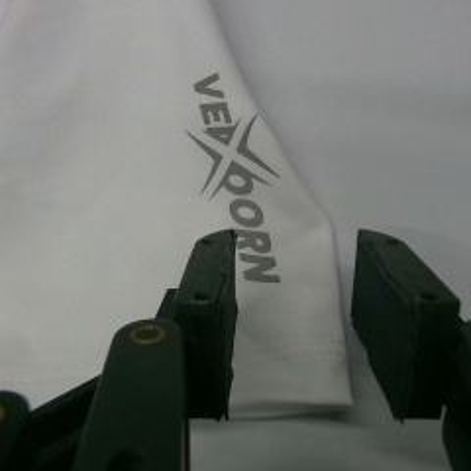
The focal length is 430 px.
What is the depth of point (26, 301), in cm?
14.3
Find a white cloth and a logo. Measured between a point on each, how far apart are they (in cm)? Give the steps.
White cloth: pixel (99, 156), depth ≈ 15.8 cm
Logo: pixel (240, 173), depth ≈ 14.6 cm
Gap in the image plane ≈ 5.4 cm
Depth gap = 15.8 - 14.6 = 1.2 cm
Straight-line distance = √(gap in the image plane² + depth gap²) = √(5.4² + 1.2²) = 5.5 cm
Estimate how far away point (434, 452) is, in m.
0.111
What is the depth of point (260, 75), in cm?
15.1
